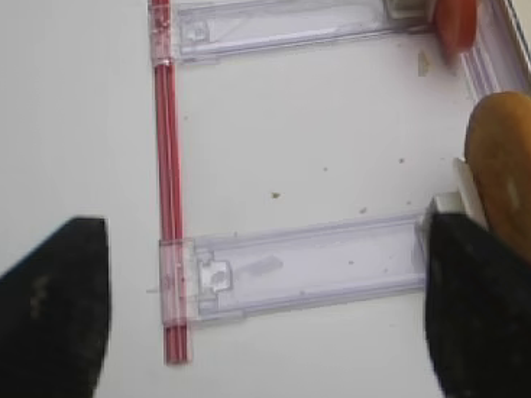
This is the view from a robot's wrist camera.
The gap between the jaw tips and the tomato slice at pixel (456,3) is about 243 mm.
